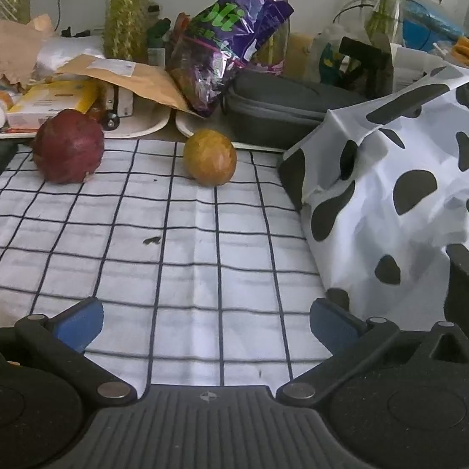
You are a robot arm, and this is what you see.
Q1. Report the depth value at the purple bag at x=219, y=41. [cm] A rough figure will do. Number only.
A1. 36

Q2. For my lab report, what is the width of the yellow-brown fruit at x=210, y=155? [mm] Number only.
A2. 58

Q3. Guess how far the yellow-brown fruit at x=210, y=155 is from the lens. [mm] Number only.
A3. 300

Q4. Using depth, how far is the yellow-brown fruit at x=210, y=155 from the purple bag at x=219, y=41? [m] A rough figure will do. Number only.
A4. 0.18

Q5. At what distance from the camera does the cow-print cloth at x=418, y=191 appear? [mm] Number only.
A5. 237

